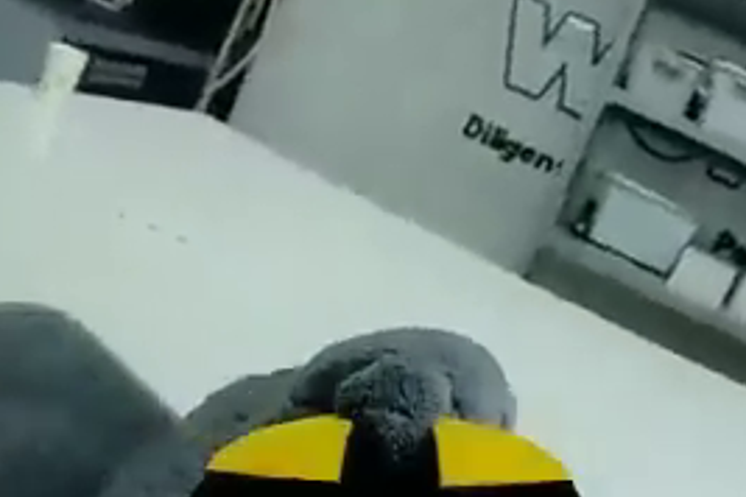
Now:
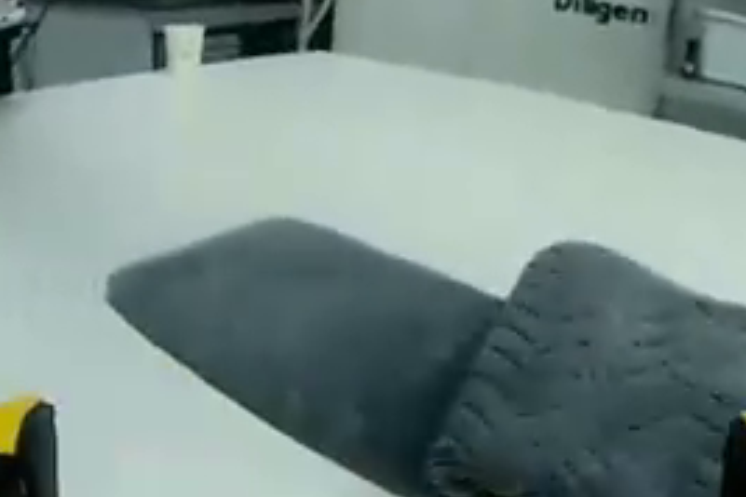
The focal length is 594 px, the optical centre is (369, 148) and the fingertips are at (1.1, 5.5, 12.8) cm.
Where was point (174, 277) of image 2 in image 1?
out of view
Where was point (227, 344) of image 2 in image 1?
out of view
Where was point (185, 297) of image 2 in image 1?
out of view
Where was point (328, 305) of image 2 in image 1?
[35, 435]
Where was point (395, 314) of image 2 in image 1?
[88, 469]
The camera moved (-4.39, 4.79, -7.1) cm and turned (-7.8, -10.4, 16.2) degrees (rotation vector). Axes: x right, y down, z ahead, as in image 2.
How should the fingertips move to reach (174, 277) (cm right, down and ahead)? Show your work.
Same point in image 1: out of view, so can't triangulate
Depth by eye ≈ 35.2 cm
Right of the camera ≈ -12.2 cm
Down from the camera ≈ 8.1 cm
Offset = (right, down, depth) − fingertips = (-12.2, 8.1, 35.2) − (1.1, 5.5, 12.8) = (-13.3, 2.6, 22.4) cm
Would the fingertips close on that exact spot? no
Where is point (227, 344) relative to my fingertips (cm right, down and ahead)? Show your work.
Same point in image 1: out of view, so can't triangulate
Depth by eye ≈ 29.9 cm
Right of the camera ≈ -7.6 cm
Down from the camera ≈ 10.5 cm
Offset = (right, down, depth) − fingertips = (-7.6, 10.5, 29.9) − (1.1, 5.5, 12.8) = (-8.7, 5.0, 17.1) cm
Would the fingertips close on that exact spot? no
